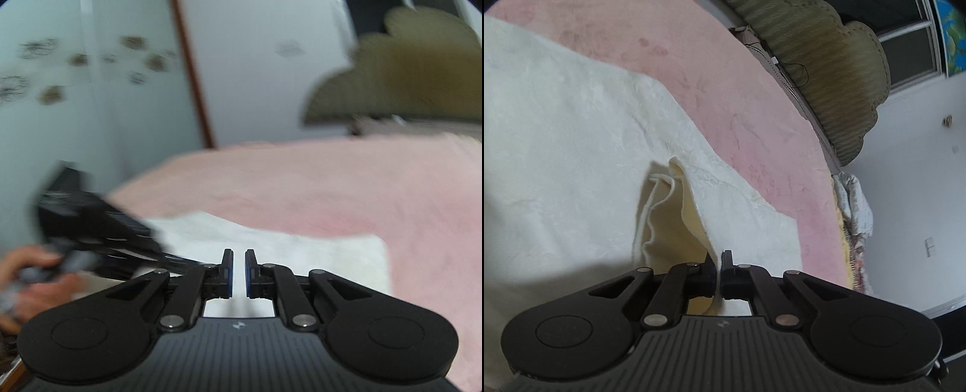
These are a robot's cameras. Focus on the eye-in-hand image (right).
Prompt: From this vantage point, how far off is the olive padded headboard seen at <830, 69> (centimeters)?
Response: ~123.2cm

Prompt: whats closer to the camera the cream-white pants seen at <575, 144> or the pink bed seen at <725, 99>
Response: The cream-white pants

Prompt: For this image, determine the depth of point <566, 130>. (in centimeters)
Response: ~11.7cm

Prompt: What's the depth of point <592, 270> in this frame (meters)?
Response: ~0.112m

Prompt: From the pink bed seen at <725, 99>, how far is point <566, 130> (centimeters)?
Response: ~25.4cm

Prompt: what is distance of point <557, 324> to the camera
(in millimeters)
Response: ~49mm

